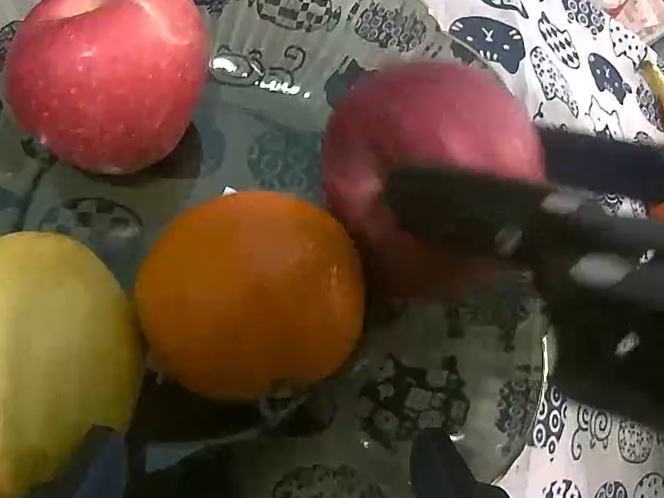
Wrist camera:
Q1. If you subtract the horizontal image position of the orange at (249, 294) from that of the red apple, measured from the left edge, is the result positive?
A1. no

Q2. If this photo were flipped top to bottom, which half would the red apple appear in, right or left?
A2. left

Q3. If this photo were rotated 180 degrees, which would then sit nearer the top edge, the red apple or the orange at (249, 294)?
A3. the orange

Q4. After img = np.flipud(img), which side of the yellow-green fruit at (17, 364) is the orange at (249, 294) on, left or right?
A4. right

